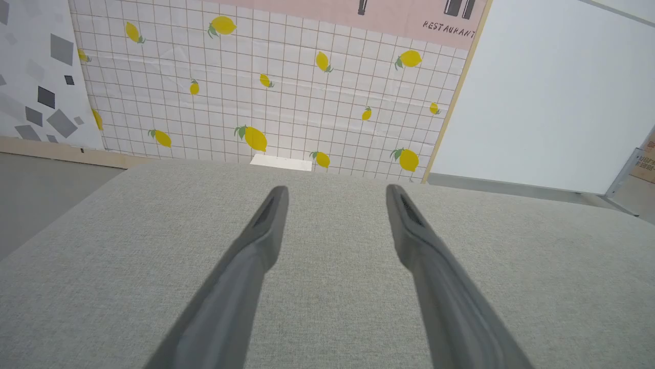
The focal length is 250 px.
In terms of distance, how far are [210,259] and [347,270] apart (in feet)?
0.441

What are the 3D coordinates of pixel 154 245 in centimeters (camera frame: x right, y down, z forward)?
(-17.2, 7.1, 25.1)

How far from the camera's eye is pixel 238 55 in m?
0.741

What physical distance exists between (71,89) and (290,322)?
1.042 meters

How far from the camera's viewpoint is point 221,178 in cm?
37.5

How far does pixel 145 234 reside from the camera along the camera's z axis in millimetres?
264

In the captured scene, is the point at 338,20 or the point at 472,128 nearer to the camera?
the point at 338,20

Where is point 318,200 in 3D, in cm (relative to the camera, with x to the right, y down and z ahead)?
(-1.0, 3.5, 35.5)

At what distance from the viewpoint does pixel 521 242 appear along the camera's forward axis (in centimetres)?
34.1

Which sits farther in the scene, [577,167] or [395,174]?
[577,167]

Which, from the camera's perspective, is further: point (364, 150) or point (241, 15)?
point (364, 150)

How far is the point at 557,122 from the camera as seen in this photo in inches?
40.14

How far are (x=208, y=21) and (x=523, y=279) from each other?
884 millimetres

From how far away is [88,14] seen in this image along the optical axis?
0.675 meters

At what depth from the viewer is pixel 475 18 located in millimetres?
699

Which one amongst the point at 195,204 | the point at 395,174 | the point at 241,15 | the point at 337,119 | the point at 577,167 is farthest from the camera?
the point at 577,167

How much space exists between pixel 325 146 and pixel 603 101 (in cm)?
116.5

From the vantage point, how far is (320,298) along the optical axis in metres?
0.222

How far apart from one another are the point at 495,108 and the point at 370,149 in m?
0.555

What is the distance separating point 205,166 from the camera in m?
0.410

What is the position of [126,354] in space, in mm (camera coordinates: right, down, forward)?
(-137, 124, 166)

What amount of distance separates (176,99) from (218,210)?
0.665 m

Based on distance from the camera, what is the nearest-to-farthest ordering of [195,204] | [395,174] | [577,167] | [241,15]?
[195,204]
[241,15]
[395,174]
[577,167]
